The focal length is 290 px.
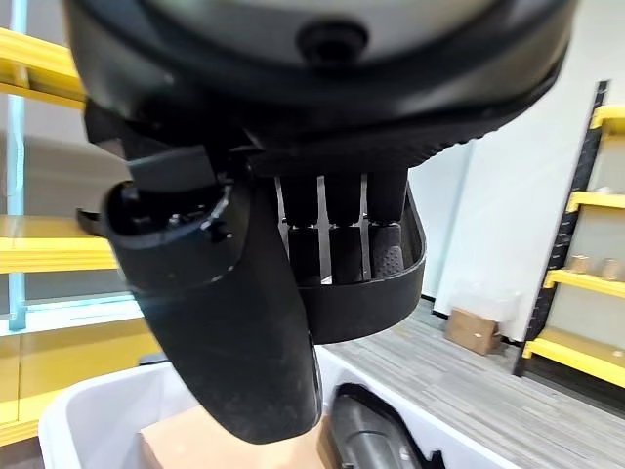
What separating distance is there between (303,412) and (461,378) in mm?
1673

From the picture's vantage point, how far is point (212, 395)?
0.080 meters

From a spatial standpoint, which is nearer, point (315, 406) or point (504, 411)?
point (315, 406)

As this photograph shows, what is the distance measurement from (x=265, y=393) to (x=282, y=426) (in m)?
0.018

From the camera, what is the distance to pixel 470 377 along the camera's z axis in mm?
1480

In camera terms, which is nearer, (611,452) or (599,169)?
(611,452)

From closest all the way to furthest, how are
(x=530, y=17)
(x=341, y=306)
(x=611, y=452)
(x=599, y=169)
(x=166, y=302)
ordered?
(x=530, y=17) → (x=166, y=302) → (x=341, y=306) → (x=611, y=452) → (x=599, y=169)

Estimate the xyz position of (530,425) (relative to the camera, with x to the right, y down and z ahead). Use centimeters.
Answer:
(88.9, 73.4, 119.1)

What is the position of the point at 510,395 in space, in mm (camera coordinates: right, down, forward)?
(926, 703, 1375)

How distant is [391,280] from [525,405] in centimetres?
167.9

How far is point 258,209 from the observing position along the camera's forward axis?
0.066 m

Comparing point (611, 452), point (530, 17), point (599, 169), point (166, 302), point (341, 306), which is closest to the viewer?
point (530, 17)

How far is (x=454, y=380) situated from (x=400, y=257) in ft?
5.326

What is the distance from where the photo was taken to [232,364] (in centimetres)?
7.5

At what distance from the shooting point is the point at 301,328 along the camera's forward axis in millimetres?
79

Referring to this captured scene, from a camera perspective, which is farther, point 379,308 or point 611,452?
point 611,452

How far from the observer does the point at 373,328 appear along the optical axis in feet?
0.329

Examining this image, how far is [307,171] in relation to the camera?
0.250 ft

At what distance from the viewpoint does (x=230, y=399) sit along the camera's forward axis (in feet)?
0.267

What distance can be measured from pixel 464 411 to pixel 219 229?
150.8 cm

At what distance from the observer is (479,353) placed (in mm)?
1693

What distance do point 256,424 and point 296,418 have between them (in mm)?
12

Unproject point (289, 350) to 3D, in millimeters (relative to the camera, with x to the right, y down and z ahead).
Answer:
(-5, 27, 76)
